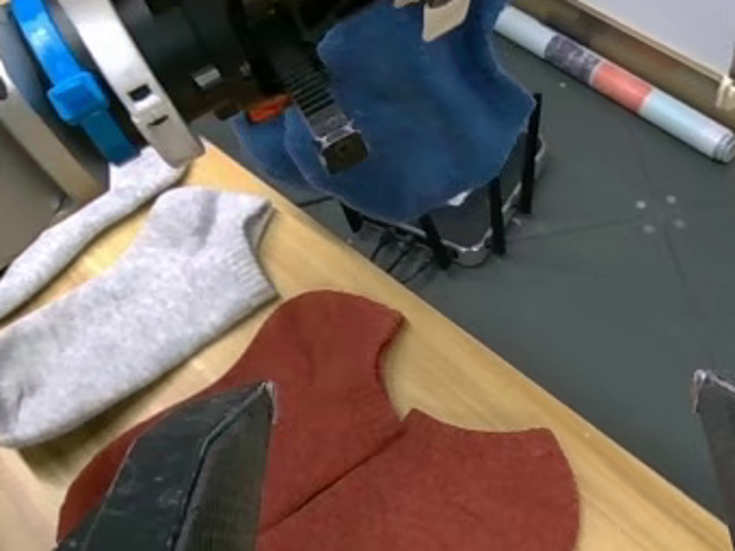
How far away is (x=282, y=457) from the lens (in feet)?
1.32

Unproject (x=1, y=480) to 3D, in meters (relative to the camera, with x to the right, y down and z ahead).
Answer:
(-0.182, 0.102, 0.424)

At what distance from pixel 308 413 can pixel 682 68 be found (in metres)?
1.03

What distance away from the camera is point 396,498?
1.255 feet

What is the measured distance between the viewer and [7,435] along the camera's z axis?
0.41 m

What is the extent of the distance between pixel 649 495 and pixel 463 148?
0.569ft

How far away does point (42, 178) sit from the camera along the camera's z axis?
0.791ft

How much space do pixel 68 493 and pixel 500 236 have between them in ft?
2.67

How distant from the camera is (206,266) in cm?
46.9

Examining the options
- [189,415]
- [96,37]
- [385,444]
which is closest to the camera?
[189,415]

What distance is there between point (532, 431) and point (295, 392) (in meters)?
0.12

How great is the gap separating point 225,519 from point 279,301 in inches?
14.80

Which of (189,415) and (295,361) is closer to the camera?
(189,415)

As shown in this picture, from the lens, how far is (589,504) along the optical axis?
367mm

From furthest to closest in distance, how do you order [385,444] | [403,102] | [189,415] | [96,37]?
[385,444] → [403,102] → [96,37] → [189,415]

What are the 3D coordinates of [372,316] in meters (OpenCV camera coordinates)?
(0.003, 0.021, 0.437)

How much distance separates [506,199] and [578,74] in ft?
0.87

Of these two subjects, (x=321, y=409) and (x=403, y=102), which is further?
(x=321, y=409)

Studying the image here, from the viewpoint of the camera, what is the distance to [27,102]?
0.721 feet

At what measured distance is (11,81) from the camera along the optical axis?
0.713 feet

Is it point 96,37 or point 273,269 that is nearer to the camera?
point 96,37

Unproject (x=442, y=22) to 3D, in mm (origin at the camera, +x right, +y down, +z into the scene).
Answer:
(26, -86, 292)

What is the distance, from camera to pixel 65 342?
1.488 feet
